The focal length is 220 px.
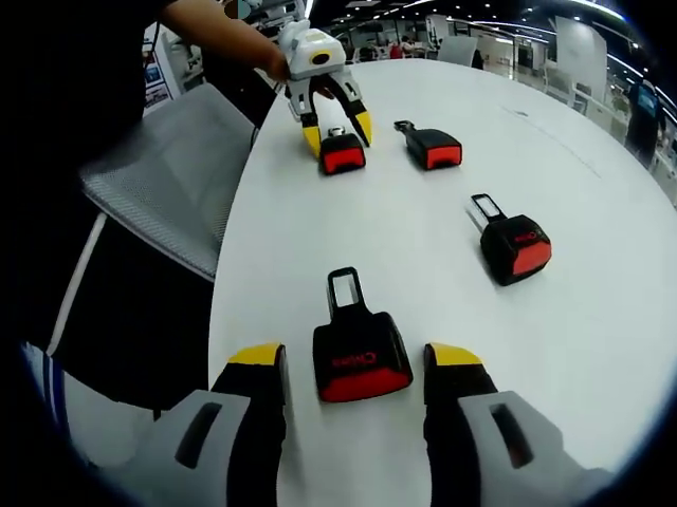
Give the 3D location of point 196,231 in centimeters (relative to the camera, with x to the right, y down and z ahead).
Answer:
(-18.1, -2.1, 22.7)

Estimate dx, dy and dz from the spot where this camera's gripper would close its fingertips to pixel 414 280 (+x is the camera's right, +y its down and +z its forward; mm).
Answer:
(45, -39, 28)

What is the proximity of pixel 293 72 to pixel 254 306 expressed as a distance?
0.281m

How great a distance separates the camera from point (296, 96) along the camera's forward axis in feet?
0.825

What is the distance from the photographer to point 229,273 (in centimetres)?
19.1

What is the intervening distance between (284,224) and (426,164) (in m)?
0.167

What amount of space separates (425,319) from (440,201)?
0.120 m

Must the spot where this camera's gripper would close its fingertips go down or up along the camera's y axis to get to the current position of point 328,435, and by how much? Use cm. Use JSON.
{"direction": "down", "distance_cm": 4.8}

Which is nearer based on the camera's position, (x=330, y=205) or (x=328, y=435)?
(x=328, y=435)

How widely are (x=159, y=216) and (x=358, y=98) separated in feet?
0.960

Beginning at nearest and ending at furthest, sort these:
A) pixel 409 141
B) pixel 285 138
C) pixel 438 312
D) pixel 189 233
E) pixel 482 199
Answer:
1. pixel 438 312
2. pixel 482 199
3. pixel 189 233
4. pixel 409 141
5. pixel 285 138

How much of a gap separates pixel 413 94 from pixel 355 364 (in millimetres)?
618

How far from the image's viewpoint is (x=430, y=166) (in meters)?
0.225

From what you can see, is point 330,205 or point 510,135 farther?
point 510,135

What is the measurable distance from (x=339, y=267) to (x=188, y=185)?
0.261 meters

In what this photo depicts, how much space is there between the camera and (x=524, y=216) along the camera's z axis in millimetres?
139

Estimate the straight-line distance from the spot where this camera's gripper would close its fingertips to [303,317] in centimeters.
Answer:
4.5

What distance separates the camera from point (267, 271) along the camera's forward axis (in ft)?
0.603

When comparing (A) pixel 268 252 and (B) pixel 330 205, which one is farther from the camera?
(B) pixel 330 205

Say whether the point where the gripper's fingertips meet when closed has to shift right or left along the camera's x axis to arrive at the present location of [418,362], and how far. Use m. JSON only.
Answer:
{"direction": "right", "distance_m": 0.040}

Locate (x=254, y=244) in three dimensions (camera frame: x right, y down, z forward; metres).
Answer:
(-0.090, -0.004, 0.209)

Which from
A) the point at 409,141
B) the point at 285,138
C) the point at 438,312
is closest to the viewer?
the point at 438,312

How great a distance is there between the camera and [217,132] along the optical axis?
1.172 feet

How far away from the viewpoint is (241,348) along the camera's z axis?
0.142 metres

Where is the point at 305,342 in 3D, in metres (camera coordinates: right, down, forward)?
(-0.027, 0.063, 0.139)

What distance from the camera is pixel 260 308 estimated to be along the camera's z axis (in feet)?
0.529

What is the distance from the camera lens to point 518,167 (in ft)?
0.712
